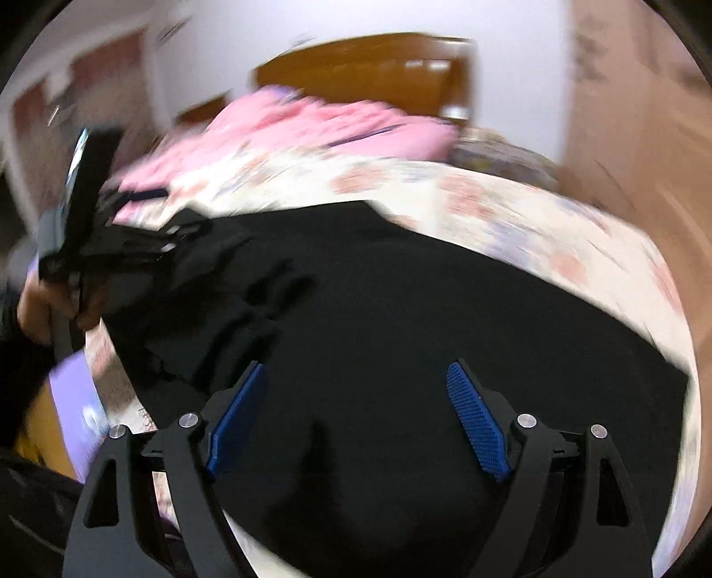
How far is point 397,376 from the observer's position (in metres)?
0.183

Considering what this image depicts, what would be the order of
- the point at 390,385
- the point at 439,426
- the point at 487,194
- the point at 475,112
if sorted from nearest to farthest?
the point at 439,426 → the point at 390,385 → the point at 487,194 → the point at 475,112

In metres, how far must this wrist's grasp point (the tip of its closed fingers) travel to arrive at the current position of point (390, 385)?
0.059

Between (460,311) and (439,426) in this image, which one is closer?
(439,426)

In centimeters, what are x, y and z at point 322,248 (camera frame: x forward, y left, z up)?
(28.1, 3.7, 4.8)

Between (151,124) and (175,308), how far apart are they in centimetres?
480.8

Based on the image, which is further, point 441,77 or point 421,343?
point 441,77

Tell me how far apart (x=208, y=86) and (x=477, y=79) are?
284.6cm

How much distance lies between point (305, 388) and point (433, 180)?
356 mm

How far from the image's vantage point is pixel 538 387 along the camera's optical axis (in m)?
0.155

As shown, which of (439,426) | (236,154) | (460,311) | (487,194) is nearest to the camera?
(439,426)

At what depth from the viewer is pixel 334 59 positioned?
1369 millimetres

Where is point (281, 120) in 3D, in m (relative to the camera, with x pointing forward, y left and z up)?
(1.246, 0.427, 0.955)

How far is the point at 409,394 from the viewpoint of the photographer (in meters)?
0.172

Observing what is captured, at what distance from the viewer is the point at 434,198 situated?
0.354 m

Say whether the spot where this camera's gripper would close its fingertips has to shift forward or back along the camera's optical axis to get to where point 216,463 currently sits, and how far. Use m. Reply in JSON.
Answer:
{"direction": "back", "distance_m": 0.073}

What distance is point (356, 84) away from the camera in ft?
4.595

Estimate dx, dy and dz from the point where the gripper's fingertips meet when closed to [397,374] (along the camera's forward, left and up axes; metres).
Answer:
(0.055, -0.025, -0.019)

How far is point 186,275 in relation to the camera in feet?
0.698

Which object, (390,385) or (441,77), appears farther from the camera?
(441,77)

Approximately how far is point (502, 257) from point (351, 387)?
0.669 ft

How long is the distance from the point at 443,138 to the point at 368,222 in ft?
3.806

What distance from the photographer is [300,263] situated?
27.0 cm

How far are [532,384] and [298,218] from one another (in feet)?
0.944

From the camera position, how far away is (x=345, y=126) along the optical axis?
1.056 meters

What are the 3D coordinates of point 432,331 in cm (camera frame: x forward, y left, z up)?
(20.2, -5.6, -2.8)

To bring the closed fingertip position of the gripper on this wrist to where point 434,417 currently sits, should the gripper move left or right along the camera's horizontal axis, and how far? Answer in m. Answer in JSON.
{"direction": "right", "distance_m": 0.047}
